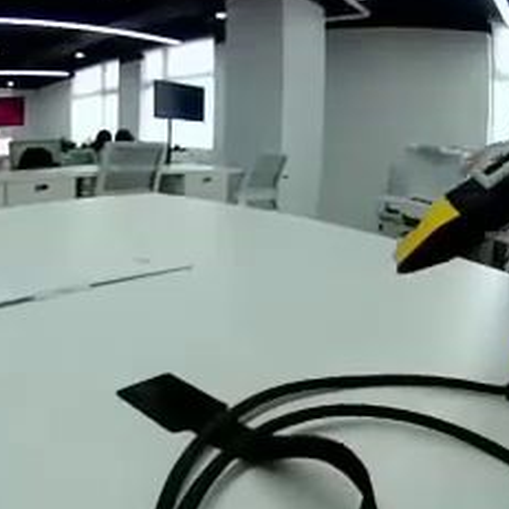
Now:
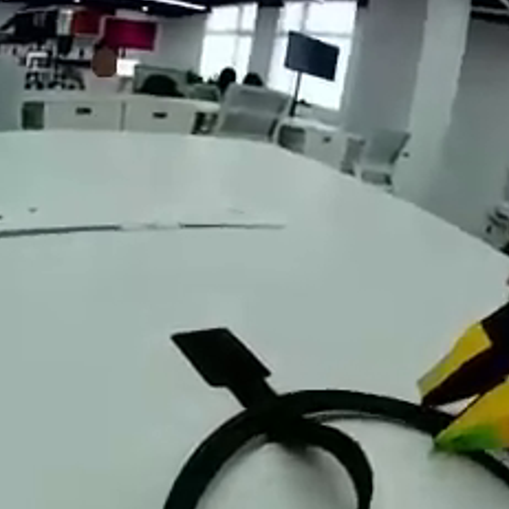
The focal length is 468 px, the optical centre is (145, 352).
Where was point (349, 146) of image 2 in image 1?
[230, 180]
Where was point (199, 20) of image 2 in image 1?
[64, 87]
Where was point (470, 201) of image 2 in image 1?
[357, 205]
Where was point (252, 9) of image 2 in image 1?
[114, 67]
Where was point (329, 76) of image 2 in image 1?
[198, 116]
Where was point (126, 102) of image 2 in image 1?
[7, 180]
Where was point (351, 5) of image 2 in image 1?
[209, 43]
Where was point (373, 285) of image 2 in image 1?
[310, 301]
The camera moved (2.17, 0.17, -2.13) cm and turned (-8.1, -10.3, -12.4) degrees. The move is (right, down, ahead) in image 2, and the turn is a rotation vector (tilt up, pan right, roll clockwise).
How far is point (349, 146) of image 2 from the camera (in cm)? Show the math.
Same point in image 1: (230, 180)
Lens distortion: too large to triangulate
Estimated depth ≈ 277.8 cm
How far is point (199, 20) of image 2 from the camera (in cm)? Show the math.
Same point in image 1: (64, 87)
Lens distortion: too large to triangulate
Estimated depth ≈ 537.3 cm
